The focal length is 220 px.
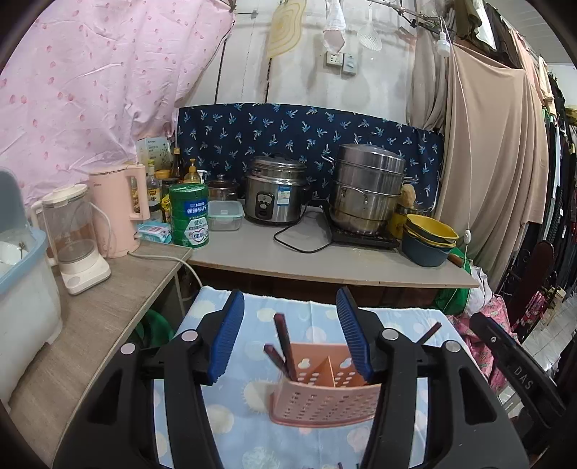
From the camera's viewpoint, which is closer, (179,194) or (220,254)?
(179,194)

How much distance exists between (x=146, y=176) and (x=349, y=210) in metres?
0.822

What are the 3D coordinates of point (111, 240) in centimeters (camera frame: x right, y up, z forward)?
(-47.6, -1.7, 45.6)

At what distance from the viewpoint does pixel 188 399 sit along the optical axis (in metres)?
0.045

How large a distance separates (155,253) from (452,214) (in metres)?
1.332

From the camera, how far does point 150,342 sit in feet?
1.779

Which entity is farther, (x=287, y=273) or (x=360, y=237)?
(x=360, y=237)

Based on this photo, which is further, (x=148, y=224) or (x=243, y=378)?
(x=148, y=224)

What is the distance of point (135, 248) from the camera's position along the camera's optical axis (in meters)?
0.533

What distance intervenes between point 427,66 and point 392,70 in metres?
0.225

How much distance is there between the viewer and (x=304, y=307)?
0.507 meters

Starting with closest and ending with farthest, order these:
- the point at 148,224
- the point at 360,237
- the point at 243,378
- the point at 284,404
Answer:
the point at 284,404 → the point at 243,378 → the point at 148,224 → the point at 360,237

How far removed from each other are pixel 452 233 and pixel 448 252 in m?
0.109

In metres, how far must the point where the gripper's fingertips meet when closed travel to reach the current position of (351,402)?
0.199

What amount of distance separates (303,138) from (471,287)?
3.282ft

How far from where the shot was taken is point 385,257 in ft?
2.501

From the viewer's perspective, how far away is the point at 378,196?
28.72 inches

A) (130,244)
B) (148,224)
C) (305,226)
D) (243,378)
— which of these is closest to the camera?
(243,378)

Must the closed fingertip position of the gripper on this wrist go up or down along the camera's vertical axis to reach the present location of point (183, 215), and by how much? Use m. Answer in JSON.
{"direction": "up", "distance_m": 0.090}

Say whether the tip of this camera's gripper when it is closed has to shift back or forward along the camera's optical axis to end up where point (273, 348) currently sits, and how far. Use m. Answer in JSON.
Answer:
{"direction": "forward", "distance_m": 0.024}

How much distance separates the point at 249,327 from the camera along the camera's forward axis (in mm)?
423

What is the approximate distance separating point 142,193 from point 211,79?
90.1 centimetres

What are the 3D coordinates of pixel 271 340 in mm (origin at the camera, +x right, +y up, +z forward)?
(-35, -209, 398)

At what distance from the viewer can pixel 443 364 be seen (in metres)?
0.055

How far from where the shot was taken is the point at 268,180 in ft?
2.668

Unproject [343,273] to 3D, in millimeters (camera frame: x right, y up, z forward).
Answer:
(161, -116, 638)

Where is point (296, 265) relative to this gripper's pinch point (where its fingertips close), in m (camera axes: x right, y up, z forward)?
(0.023, -0.057, 0.517)
